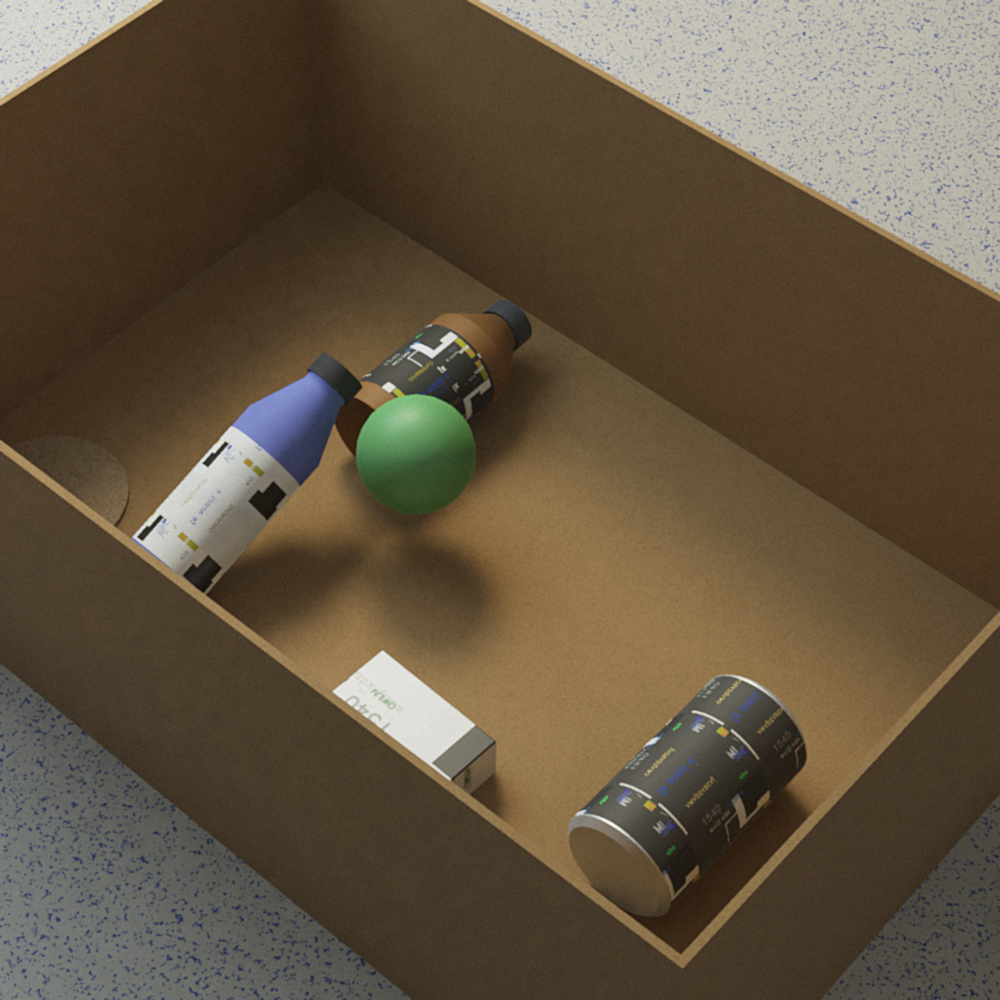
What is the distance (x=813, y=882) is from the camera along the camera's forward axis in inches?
39.99

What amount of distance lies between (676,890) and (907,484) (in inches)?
11.33

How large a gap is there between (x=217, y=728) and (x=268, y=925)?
0.126 meters

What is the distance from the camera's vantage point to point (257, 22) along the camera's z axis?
1.384 meters

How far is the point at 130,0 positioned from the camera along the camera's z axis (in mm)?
1653

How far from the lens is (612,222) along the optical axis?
4.394 feet

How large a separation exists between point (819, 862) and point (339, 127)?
2.161 ft

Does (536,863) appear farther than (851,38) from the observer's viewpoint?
No

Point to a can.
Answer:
[687, 795]

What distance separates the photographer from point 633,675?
127.8 centimetres

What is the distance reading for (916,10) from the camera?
5.421ft

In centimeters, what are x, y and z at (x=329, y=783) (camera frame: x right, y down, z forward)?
(-7.8, 12.9, 106.0)

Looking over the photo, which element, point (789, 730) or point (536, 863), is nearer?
point (536, 863)

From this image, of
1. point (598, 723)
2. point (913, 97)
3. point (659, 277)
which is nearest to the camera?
point (598, 723)

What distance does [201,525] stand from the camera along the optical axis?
1265 mm

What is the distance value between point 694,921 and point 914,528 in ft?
0.906

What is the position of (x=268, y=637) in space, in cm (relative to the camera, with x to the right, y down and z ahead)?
(-12.9, 7.6, 129.3)

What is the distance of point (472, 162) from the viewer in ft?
4.590
